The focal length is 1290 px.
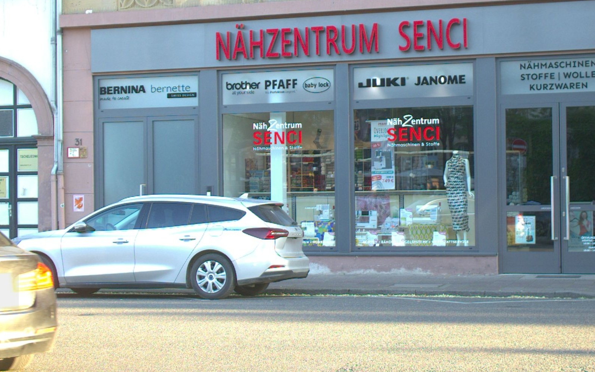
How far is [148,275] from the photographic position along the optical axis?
18080mm

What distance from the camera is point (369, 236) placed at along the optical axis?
72.3 feet

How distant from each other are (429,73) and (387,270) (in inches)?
132

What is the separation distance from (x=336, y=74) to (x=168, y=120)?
126 inches

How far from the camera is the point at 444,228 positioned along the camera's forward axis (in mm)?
22223

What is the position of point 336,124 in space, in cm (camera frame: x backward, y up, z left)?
(-2550, 120, -77)

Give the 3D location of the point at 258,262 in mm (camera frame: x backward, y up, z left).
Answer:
(-17678, -1046, 539)

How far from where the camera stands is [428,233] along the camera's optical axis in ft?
73.1

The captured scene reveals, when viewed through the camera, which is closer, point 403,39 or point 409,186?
point 403,39

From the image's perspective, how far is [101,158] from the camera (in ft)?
76.4

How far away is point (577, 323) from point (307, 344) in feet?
11.0

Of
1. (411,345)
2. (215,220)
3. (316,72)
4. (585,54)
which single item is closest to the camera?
(411,345)

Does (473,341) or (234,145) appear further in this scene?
(234,145)

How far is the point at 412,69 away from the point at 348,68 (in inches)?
42.3

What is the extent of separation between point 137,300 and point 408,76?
21.1 feet

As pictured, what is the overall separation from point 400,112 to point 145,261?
27.5ft

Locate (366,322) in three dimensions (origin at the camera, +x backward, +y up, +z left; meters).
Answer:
(-13.88, -1.46, -0.74)

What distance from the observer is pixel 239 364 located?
10511mm

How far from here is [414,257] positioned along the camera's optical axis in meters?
21.4

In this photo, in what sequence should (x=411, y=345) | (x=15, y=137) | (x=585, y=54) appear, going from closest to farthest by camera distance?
(x=411, y=345) < (x=585, y=54) < (x=15, y=137)

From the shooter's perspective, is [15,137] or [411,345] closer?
[411,345]

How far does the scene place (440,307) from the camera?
1613 centimetres

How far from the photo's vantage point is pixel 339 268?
71.6 feet
